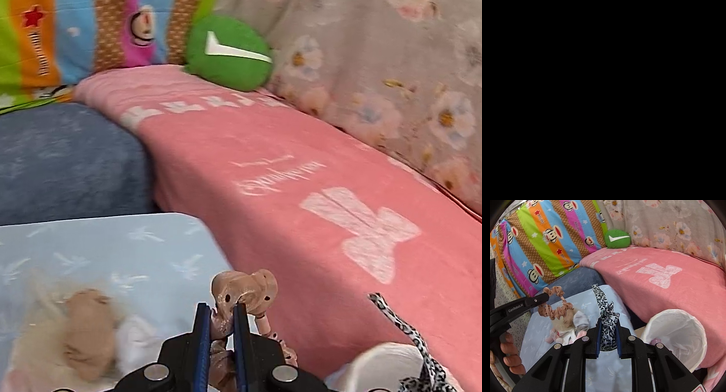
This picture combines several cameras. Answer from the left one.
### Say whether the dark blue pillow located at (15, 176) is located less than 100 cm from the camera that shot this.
Yes

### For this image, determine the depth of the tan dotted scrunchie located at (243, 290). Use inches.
5.2 in

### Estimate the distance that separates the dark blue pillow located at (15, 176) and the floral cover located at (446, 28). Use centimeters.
118.9 cm

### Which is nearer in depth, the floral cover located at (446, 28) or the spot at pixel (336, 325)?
The spot at pixel (336, 325)

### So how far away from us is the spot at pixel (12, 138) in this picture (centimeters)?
62.2 cm

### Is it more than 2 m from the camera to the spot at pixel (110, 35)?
No

